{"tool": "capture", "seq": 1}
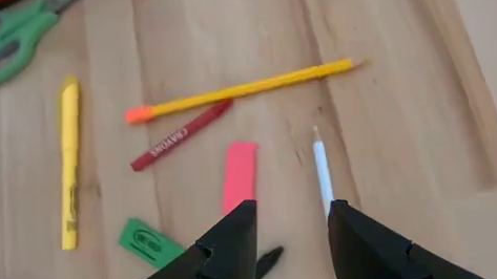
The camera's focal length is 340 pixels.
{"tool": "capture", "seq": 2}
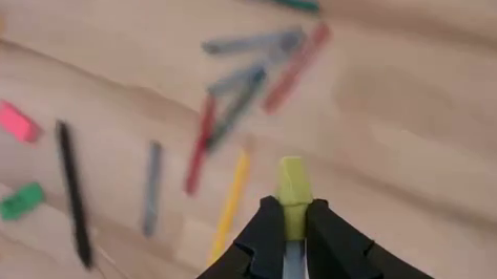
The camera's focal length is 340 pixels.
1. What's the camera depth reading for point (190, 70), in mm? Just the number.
313
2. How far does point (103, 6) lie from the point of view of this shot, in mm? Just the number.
333
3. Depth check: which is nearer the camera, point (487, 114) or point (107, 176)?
point (487, 114)
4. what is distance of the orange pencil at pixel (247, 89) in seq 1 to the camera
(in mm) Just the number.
242
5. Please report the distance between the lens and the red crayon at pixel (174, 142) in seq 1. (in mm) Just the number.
252
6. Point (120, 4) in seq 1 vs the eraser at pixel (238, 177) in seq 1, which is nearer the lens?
eraser at pixel (238, 177) in seq 1
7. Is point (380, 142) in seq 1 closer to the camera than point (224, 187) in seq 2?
yes
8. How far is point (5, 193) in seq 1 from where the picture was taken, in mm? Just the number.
288
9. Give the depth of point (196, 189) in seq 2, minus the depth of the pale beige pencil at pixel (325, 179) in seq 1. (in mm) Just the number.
93
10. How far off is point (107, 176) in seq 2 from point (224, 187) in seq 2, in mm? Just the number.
116
